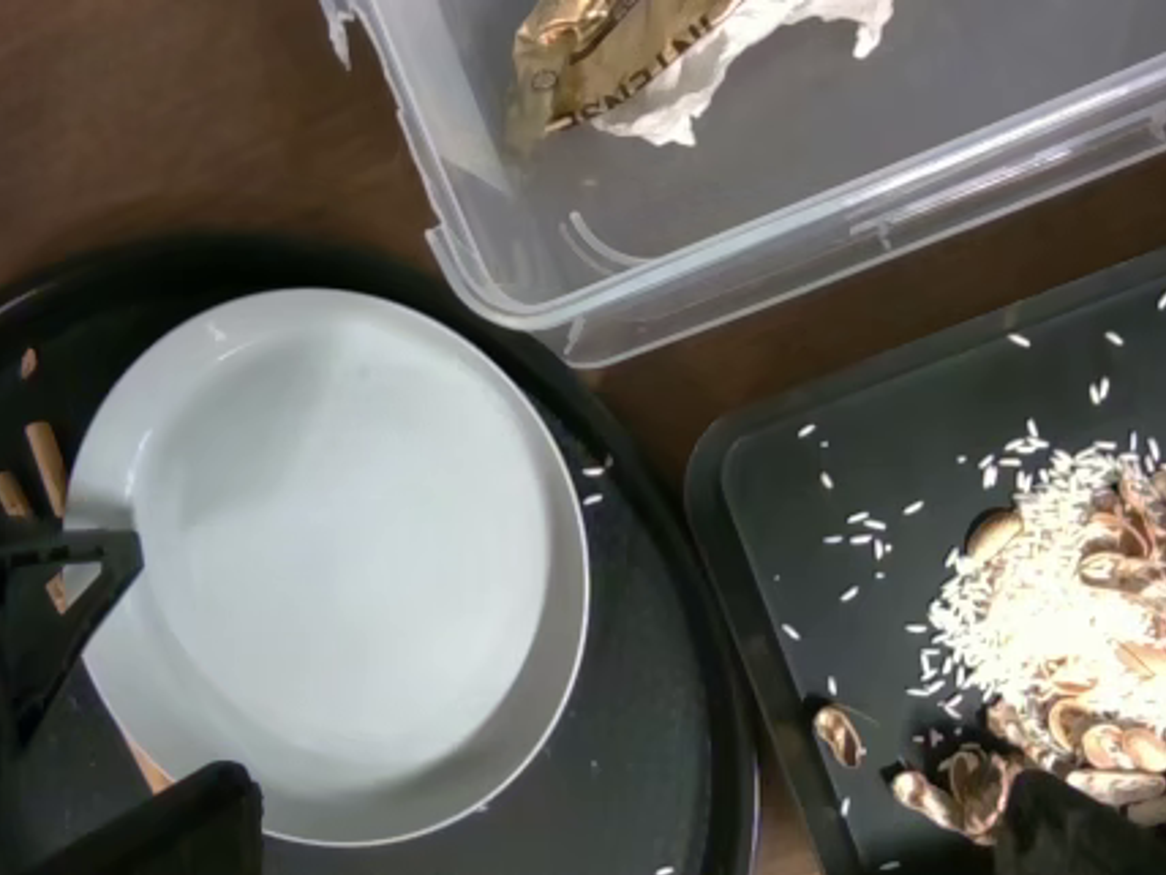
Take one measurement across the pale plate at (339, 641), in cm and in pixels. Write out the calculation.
Physical span ≈ 19.0 cm
Edge pixels: (298, 289), (364, 844)
Apparent span = √((364 - 298)² + (844 - 289)²) = 559 px
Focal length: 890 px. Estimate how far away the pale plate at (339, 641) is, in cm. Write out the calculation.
Depth = focal length × physical span / apparent span = 890 × 19.0 / 559 = 30.3 cm
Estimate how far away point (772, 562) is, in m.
0.291
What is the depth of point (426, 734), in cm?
31.1
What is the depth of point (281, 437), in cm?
30.8
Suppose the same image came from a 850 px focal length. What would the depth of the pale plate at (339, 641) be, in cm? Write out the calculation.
Depth = focal length × physical span / apparent span = 850 × 19.0 / 559 = 28.9 cm
